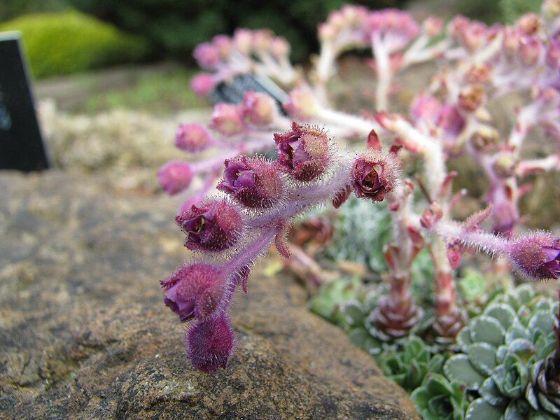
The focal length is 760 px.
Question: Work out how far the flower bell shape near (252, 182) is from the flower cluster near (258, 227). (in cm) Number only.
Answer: 0.8

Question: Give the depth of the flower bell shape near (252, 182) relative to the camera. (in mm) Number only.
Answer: 106

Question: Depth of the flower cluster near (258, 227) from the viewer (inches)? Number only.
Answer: 4.3

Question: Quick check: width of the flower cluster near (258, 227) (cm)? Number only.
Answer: 2.0

